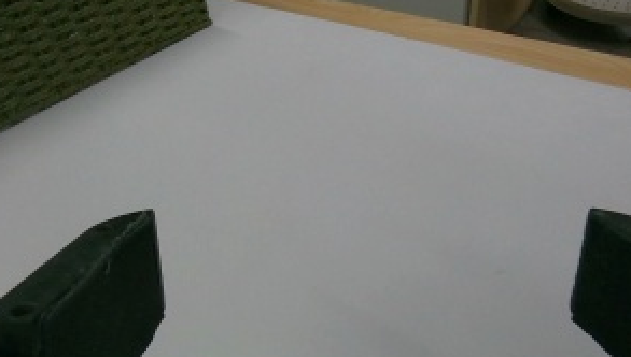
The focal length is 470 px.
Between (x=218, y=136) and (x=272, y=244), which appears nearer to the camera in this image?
(x=272, y=244)

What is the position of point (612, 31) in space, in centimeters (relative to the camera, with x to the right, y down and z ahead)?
(107.8, -53.5, 169.0)

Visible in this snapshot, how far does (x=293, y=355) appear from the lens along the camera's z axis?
0.224 meters

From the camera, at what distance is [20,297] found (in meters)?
0.064

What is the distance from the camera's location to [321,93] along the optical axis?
1.336ft

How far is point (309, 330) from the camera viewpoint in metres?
0.234

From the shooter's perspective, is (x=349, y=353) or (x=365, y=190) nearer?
(x=349, y=353)

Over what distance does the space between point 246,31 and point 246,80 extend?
115 millimetres

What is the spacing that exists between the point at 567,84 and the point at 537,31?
1586 millimetres

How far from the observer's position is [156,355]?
0.231 metres

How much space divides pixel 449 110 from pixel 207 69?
237 mm

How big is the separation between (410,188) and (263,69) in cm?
21.5

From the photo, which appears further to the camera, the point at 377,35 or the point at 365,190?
the point at 377,35

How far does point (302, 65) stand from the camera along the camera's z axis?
1.474 feet

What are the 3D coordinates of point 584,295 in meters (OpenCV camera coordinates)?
(0.056, 0.024, 0.094)

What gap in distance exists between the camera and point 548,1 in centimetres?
175.9

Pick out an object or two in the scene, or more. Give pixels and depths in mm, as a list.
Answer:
- basket wall [31,39]: 408 mm

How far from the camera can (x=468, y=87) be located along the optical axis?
1.280 ft
